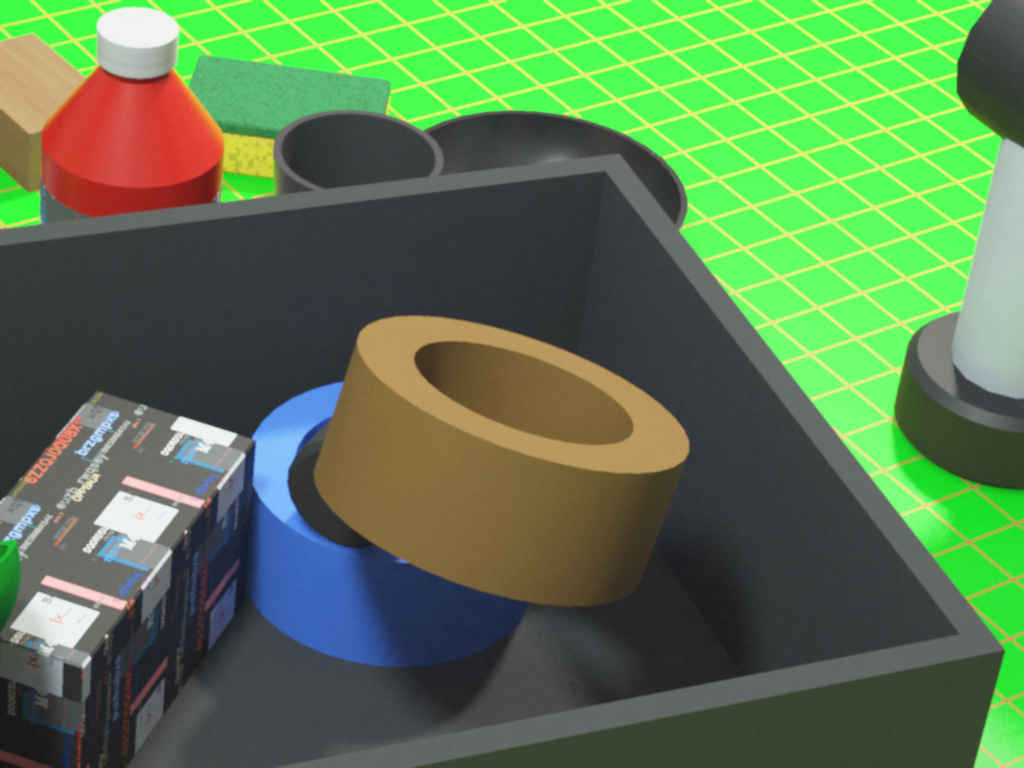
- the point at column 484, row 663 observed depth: 1.089 m.
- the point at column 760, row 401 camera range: 1.054 m.
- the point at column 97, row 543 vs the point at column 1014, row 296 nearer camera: The point at column 97, row 543.
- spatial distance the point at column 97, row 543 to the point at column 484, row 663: 0.161 m.
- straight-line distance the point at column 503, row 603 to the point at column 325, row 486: 0.135 m.
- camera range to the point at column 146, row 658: 1.011 m.
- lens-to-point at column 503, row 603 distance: 1.090 m.
